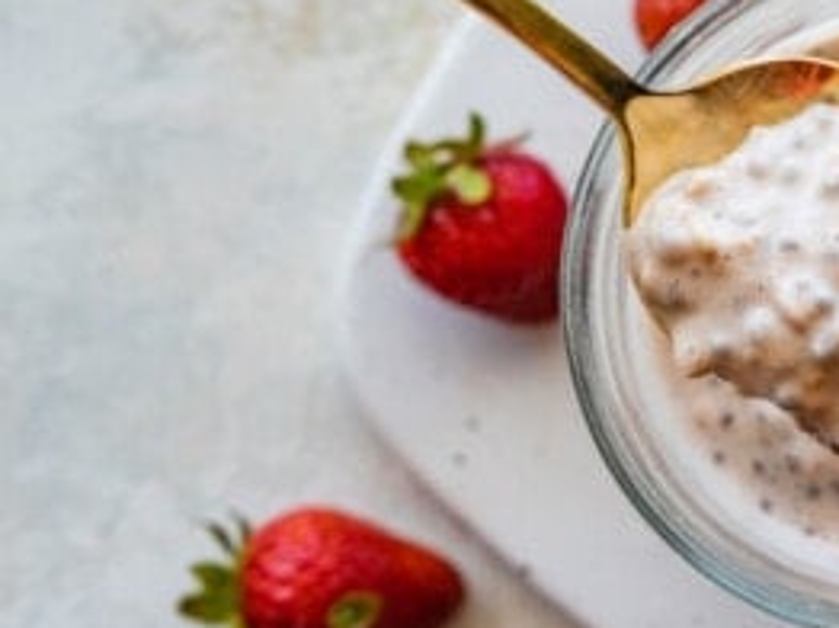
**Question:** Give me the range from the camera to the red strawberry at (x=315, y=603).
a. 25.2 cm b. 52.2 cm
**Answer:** b. 52.2 cm

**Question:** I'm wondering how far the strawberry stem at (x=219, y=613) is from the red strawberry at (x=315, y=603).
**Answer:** 1.6 cm

